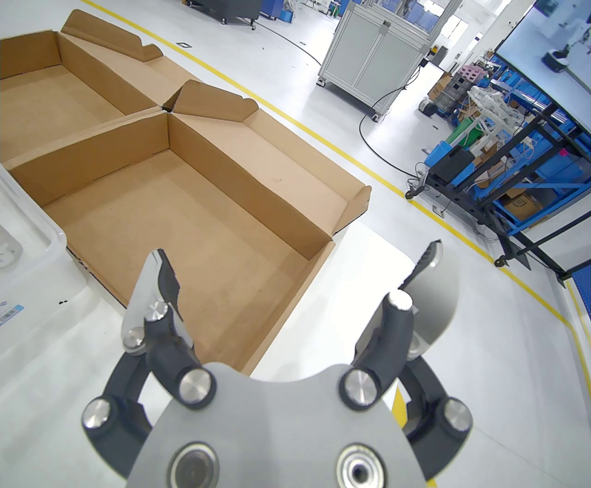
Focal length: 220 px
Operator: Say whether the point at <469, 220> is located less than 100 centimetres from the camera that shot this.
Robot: no
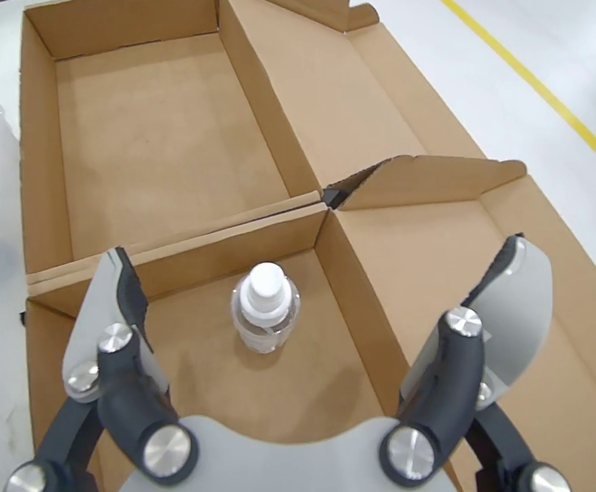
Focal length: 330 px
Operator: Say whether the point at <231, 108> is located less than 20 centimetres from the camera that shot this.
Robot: no
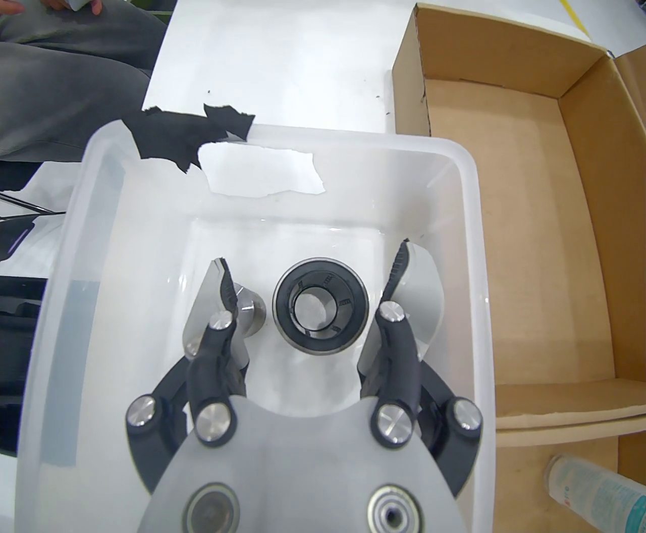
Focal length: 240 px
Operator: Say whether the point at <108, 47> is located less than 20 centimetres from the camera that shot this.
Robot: no
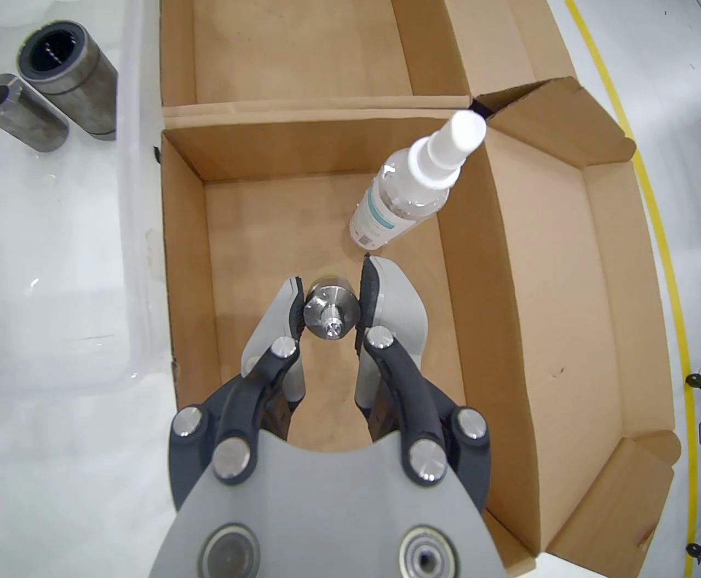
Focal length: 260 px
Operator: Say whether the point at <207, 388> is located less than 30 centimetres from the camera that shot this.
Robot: yes
